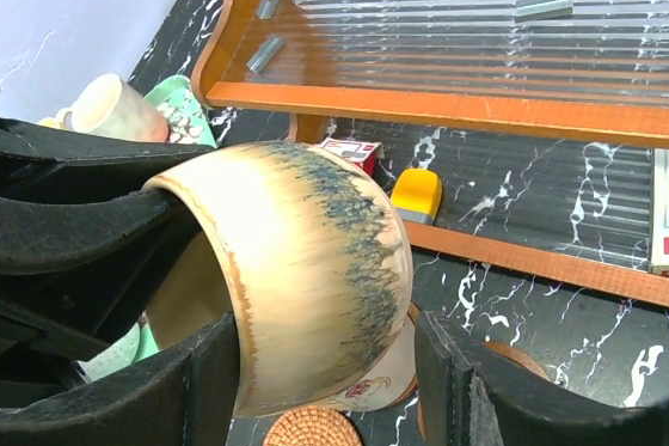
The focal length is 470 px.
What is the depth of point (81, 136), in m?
0.15
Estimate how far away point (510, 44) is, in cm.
29.6
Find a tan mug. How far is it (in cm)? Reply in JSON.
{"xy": [300, 250], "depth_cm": 13.7}
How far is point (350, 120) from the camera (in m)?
0.53
